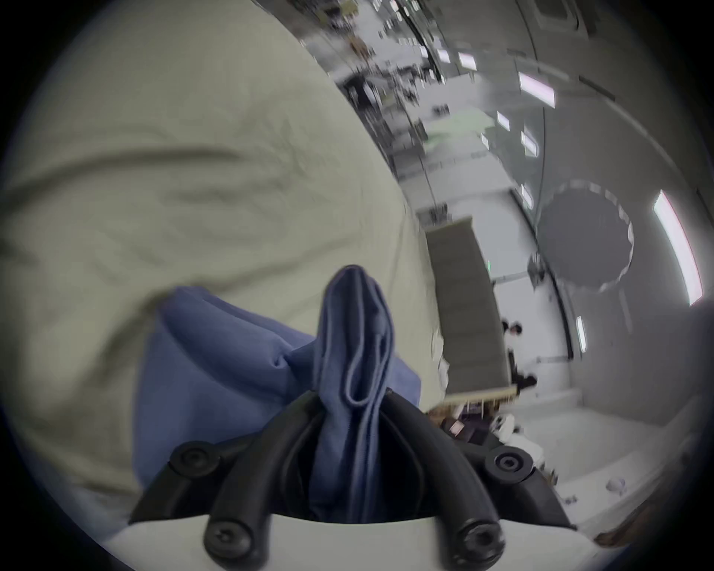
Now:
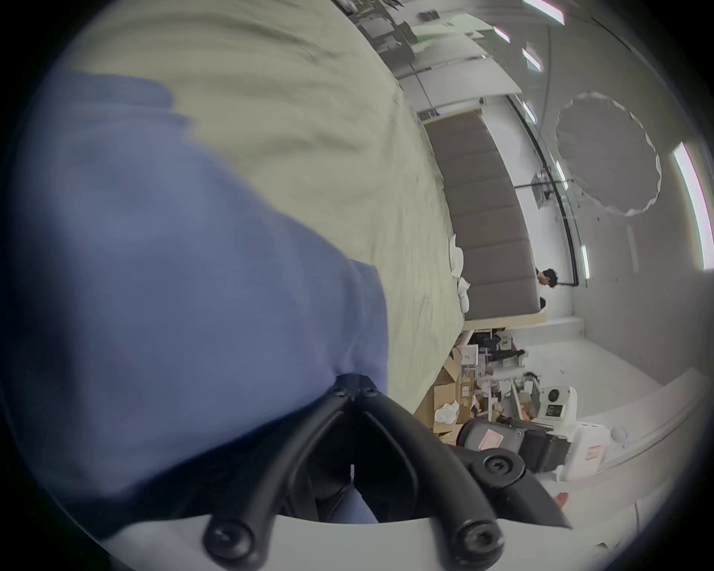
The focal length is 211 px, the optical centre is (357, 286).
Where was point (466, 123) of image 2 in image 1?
[457, 232]
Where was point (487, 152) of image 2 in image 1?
[472, 255]
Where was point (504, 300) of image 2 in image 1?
[480, 378]
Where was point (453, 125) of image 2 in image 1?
[447, 234]
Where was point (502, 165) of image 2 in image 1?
[484, 267]
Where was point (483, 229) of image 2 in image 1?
[464, 322]
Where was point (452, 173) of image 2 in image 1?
[442, 274]
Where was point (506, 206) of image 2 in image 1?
[484, 302]
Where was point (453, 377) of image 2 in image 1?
hidden
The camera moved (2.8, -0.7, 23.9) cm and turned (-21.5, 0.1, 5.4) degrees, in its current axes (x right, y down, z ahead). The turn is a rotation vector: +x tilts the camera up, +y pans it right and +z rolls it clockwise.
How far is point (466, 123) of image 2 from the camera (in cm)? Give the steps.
Same point in image 1: (457, 232)
Lens distortion: too large to triangulate
Depth: about 82.1 cm
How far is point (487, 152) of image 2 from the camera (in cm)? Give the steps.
Same point in image 1: (472, 255)
Lens distortion: too large to triangulate
Depth: about 77.5 cm
